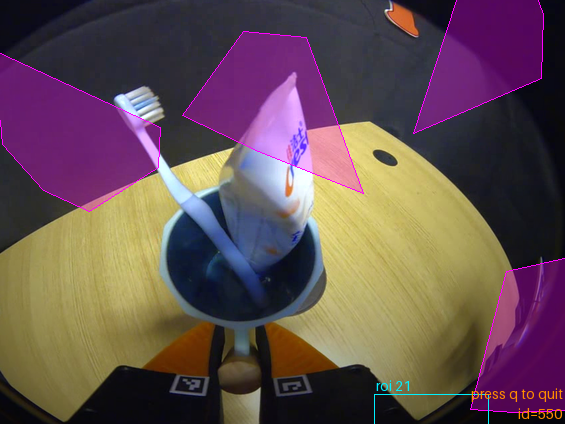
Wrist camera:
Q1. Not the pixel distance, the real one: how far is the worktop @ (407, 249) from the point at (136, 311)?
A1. 34.0 cm

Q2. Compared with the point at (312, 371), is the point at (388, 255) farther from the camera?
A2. yes

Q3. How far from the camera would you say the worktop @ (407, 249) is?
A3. 25.0 cm

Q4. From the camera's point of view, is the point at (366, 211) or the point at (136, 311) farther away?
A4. the point at (366, 211)

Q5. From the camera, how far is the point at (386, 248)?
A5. 24.6 cm

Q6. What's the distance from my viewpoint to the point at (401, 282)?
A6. 21.9 cm

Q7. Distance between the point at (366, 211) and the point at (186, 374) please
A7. 27.8 cm

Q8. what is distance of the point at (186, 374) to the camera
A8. 5.5 cm

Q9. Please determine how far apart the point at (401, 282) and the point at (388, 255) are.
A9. 4.2 cm

